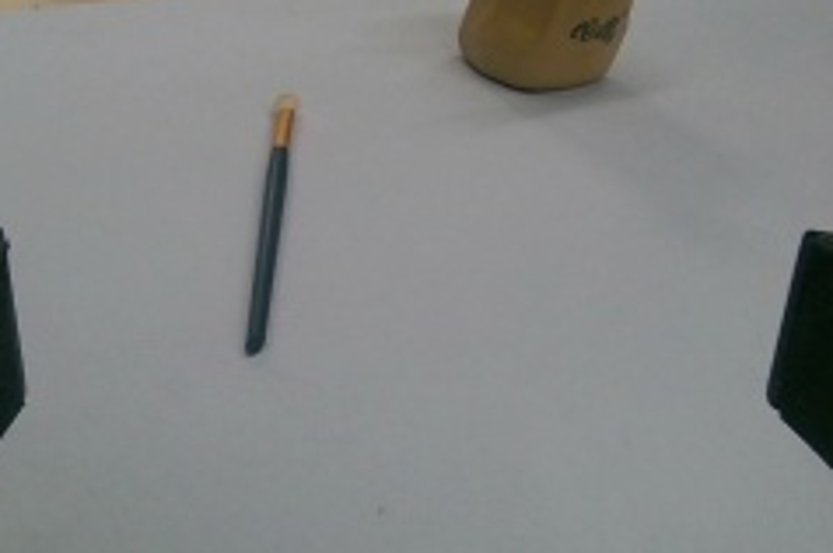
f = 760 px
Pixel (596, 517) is 0 millimeters above the work surface.
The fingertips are 84 millimeters off the work surface.
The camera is 150 millimeters above the work surface.
